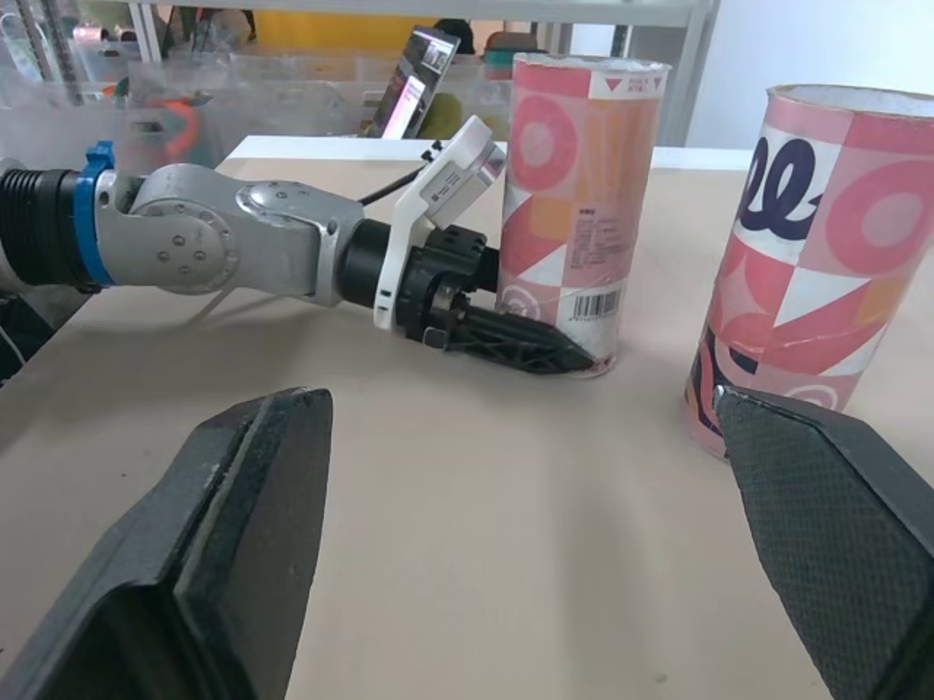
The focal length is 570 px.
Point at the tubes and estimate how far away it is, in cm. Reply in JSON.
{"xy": [577, 191], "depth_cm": 24.6}
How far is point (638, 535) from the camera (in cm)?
21.9
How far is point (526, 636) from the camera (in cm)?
18.1
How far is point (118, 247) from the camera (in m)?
0.28
